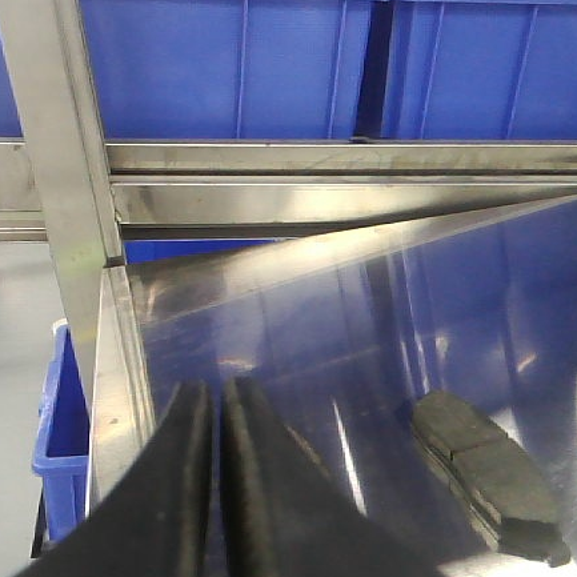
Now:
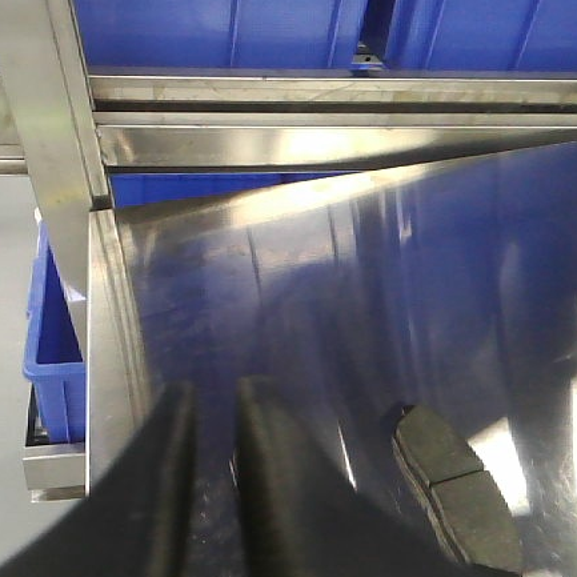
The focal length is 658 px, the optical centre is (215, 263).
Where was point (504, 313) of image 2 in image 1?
[516, 323]
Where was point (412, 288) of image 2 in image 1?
[420, 308]
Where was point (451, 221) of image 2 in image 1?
[455, 258]
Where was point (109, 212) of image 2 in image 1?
[122, 267]
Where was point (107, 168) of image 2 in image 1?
[120, 227]
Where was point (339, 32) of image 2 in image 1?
[335, 110]
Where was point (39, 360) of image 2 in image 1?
[49, 453]
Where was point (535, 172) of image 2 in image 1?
[535, 219]
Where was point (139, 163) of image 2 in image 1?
[151, 221]
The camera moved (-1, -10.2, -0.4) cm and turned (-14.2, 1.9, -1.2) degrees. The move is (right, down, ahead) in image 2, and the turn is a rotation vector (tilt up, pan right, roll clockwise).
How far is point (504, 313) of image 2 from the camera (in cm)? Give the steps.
Same point in image 1: (516, 323)
Lens distortion: small
Corrected for the turn = (516, 323) rotated by (14.2, -1.9, 1.2) degrees = (492, 165)
Shift in y = 165 - 313 = -148 px
Pixels from centre = 165 - 263 = -98 px
Depth = (focal length · move down - pixels from centre · move ahead) / shift = (658 · (-10.2) - (-98) · (-0.4)) / (-148) = (-6711.6 - 39.2) / (-148) = -6750.8 / (-148) = 45.6 cm
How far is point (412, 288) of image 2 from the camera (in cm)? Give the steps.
Same point in image 1: (420, 308)
Lens distortion: small
Corrected for the turn = (420, 308) rotated by (14.2, -1.9, 1.2) degrees = (399, 148)
Shift in y = 148 - 288 = -140 px
Pixels from centre = 148 - 263 = -115 px
Depth = (focal length · move down - pixels from centre · move ahead) / shift = (658 · (-10.2) - (-115) · (-0.4)) / (-140) = (-6711.6 - 46) / (-140) = -6757.6 / (-140) = 48.3 cm
